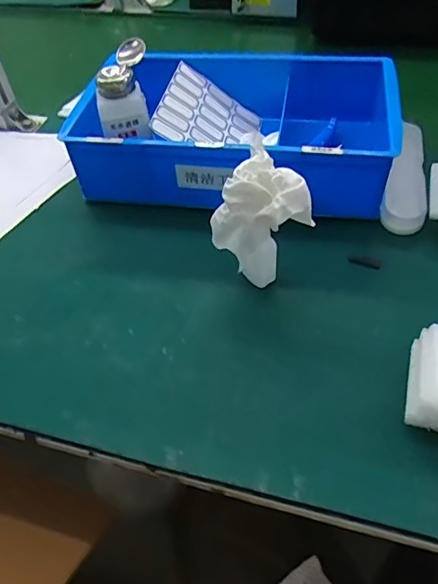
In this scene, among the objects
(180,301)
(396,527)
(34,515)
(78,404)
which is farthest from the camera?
(34,515)

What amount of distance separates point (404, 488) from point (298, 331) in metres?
0.150

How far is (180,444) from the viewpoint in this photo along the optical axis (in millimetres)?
378

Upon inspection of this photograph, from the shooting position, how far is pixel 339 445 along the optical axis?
372 millimetres

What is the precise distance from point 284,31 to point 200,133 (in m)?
0.344

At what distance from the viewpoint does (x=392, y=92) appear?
503mm

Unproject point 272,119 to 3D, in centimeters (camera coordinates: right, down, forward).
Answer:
(6.7, -21.6, 60.3)

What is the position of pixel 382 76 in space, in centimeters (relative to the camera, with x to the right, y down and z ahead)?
(17.9, -23.5, 52.5)

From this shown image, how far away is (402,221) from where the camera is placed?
0.487 meters

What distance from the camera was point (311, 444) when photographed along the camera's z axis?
0.373 meters

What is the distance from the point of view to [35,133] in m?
0.640

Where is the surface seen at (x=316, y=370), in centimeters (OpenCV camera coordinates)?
(8.3, 6.7, 41.4)

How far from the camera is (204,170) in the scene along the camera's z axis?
50.1cm

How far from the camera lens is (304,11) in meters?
0.810

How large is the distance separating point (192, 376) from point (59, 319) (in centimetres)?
14.3

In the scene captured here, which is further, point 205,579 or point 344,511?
point 205,579

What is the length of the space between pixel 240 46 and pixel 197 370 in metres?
0.673

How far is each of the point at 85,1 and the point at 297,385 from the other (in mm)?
912

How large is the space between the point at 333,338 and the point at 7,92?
0.537 m

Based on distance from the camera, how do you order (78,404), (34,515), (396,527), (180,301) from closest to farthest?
(396,527)
(78,404)
(180,301)
(34,515)

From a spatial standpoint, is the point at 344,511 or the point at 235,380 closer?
the point at 344,511

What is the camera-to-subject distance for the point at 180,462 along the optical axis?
1.204 feet

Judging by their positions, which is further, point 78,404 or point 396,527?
point 78,404
